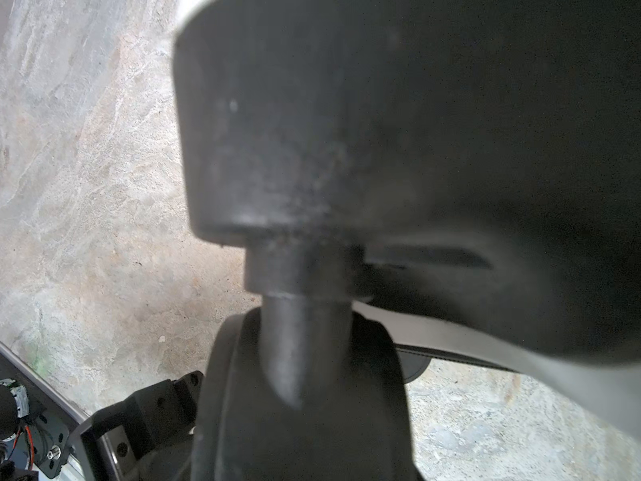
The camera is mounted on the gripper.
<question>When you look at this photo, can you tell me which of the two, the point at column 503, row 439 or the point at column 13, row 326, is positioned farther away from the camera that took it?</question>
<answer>The point at column 13, row 326</answer>
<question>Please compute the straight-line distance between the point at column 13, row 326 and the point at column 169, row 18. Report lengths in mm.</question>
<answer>434 millimetres</answer>
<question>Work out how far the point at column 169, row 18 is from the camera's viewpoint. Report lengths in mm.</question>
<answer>305 millimetres</answer>
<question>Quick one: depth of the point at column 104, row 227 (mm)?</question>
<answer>305 millimetres</answer>
